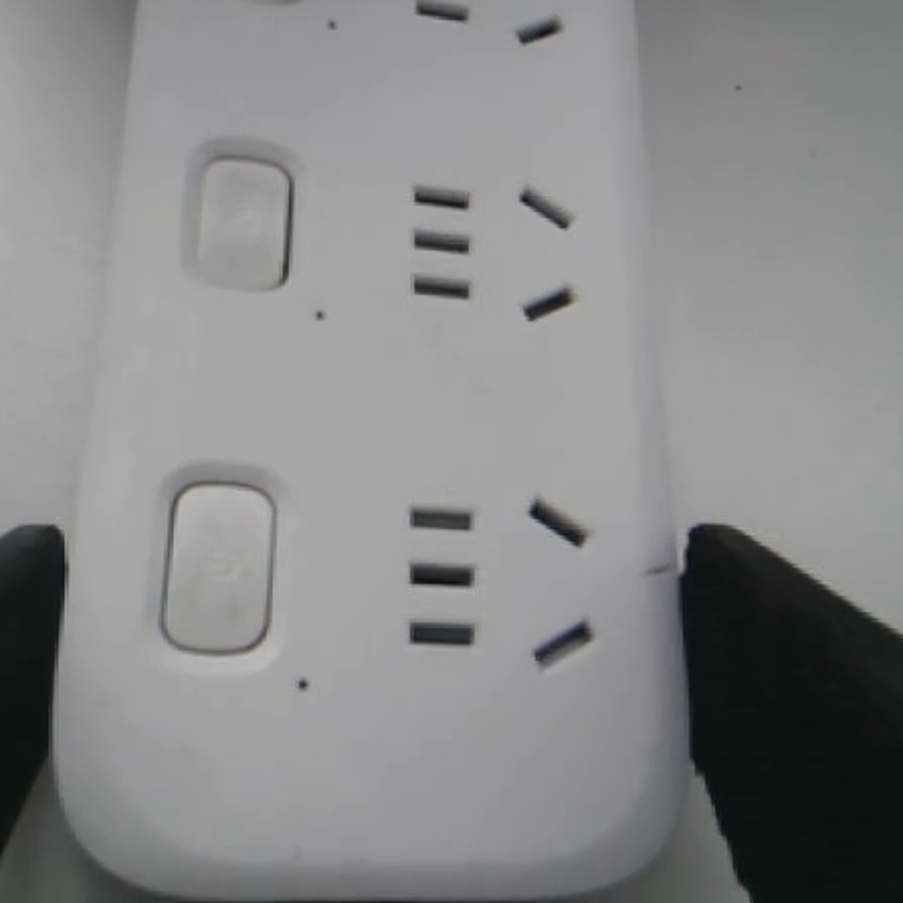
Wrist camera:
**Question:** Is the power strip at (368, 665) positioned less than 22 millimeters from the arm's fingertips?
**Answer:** yes

